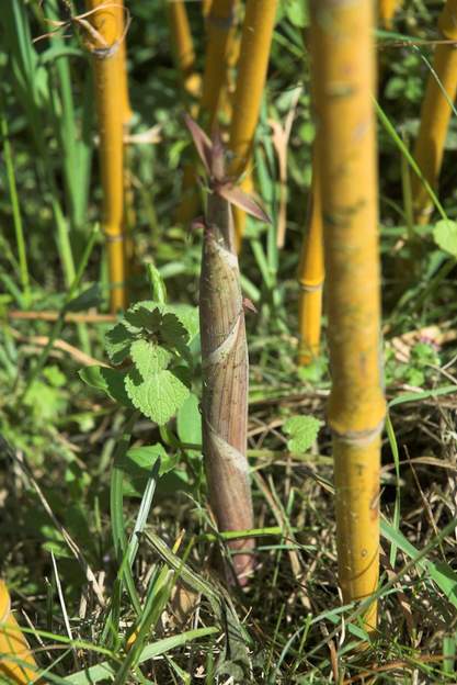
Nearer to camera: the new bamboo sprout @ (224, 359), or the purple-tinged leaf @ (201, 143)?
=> The purple-tinged leaf
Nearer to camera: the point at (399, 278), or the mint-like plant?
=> The mint-like plant
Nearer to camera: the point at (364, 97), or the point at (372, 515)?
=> The point at (364, 97)
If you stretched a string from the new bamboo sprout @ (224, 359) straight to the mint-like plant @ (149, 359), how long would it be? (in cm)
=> About 5.2 cm
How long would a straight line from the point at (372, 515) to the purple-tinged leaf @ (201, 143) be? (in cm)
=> About 24.9 cm
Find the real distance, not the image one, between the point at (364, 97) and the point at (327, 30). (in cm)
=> About 3.7 cm
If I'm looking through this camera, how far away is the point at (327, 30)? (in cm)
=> About 60.1 cm
